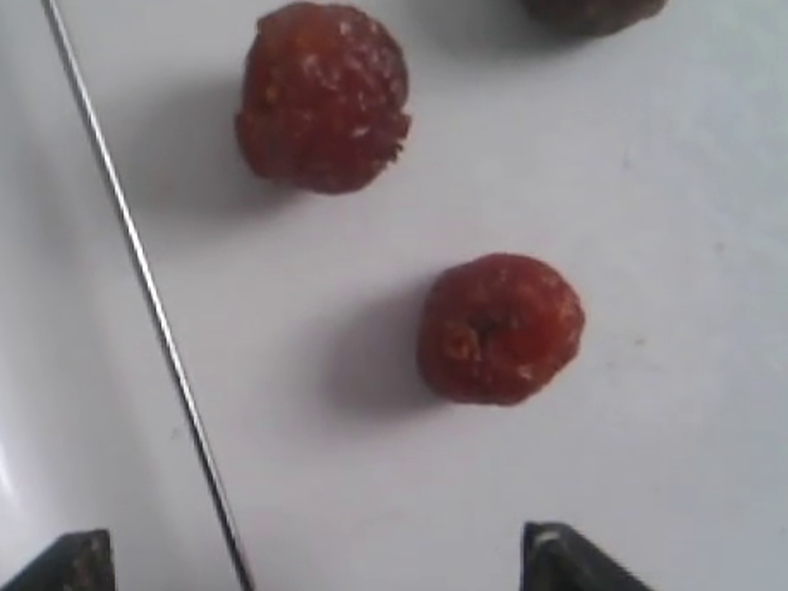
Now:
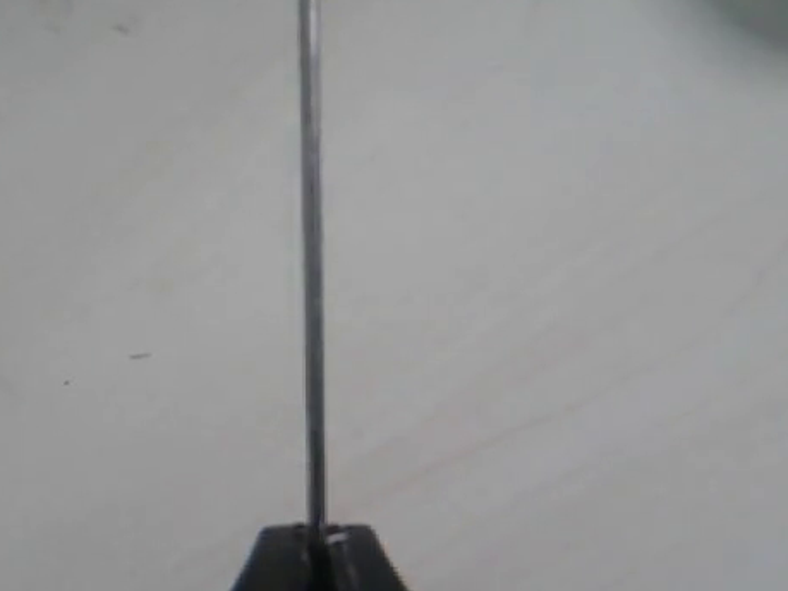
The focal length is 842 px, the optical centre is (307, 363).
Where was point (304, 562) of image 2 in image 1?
on the gripper
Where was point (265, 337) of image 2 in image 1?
out of view
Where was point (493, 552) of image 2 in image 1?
out of view
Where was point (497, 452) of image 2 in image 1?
out of view
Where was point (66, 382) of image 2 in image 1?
out of view
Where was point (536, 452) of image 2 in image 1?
out of view
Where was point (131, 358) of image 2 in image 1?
out of view
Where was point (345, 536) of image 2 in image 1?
on the gripper
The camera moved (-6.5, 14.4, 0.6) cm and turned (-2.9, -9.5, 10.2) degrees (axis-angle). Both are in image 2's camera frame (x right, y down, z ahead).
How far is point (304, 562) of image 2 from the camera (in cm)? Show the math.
Same point in image 1: it moves with the camera, so can't triangulate
Estimated depth ~ 10.2 cm
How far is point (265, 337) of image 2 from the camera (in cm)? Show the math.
Same point in image 1: out of view, so can't triangulate
Estimated depth ~ 17.5 cm
